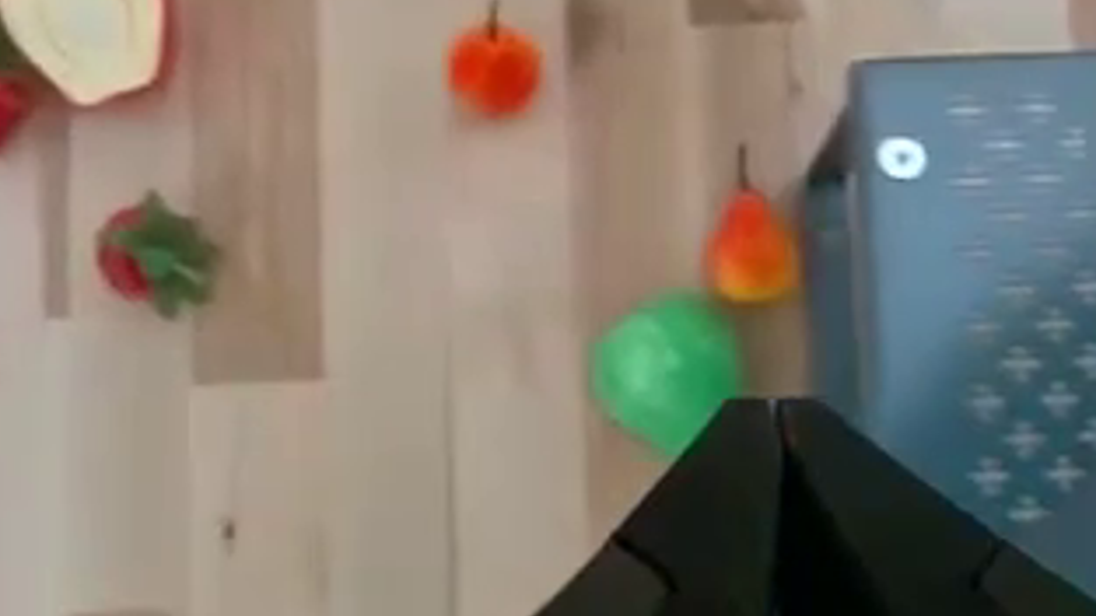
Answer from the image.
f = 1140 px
If the gripper is at the image centre, which way, left or right, must it move in the image to reach the small strawberry at [155, 250]?
=> Left.
Would the left-right distance between the small strawberry at [155, 250] and the green fruit at [660, 362] start shrinking if the small strawberry at [155, 250] rolled toward the right of the picture?
=> Yes.
